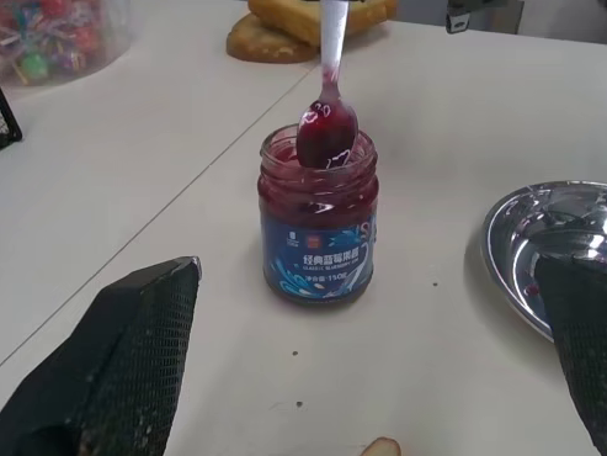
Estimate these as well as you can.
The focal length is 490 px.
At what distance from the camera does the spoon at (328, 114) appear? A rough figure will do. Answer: 21 centimetres
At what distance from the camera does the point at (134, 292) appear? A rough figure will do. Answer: 8 centimetres
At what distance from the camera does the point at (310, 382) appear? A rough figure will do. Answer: 22 centimetres
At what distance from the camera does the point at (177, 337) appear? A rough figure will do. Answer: 9 centimetres
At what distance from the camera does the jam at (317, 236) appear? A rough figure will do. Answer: 21 centimetres
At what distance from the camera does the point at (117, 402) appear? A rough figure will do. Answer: 6 centimetres
